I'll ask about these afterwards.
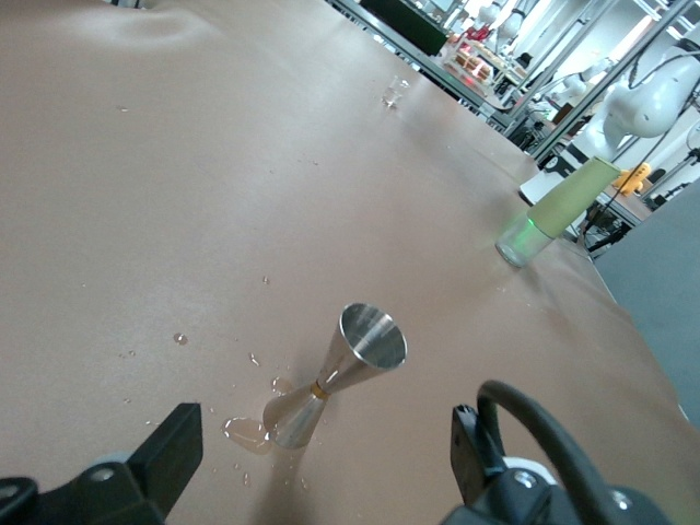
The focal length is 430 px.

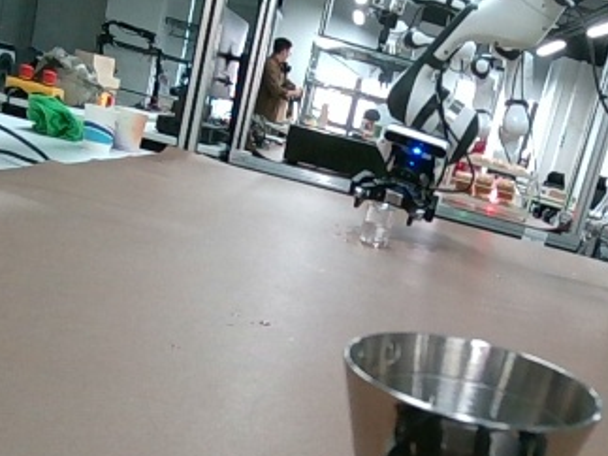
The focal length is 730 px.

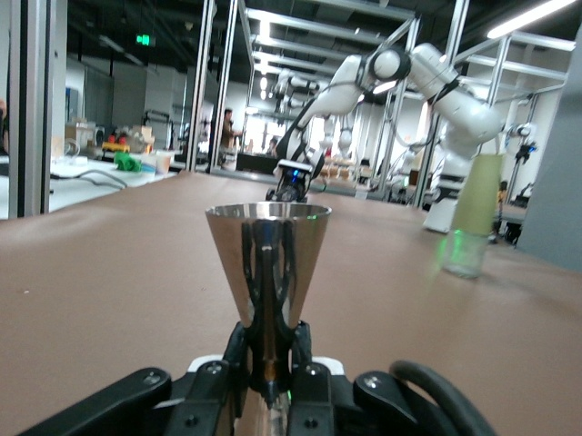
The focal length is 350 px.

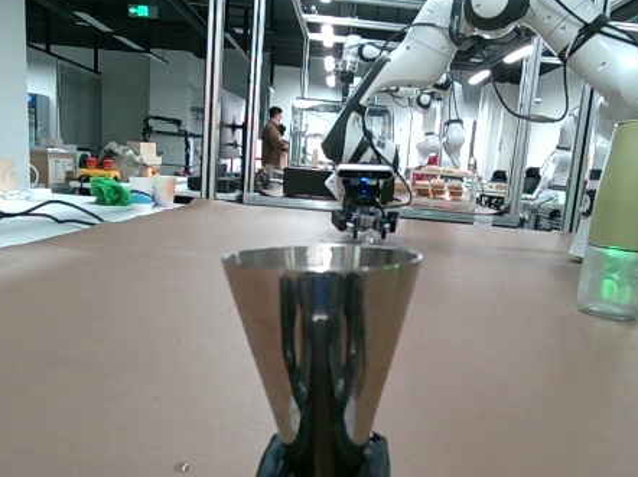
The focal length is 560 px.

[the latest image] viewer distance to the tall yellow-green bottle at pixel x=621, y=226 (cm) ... 63
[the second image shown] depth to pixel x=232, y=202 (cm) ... 118
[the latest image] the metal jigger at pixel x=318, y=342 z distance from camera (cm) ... 12
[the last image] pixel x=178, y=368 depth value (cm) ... 40
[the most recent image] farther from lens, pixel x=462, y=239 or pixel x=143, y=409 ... pixel x=462, y=239
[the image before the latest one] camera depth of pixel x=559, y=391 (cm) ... 33
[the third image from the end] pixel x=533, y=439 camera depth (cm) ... 11
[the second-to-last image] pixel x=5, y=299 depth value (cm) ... 34
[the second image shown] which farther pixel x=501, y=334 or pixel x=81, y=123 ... pixel x=81, y=123
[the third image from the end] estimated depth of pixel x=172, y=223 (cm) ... 89
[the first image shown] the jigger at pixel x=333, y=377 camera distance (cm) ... 27
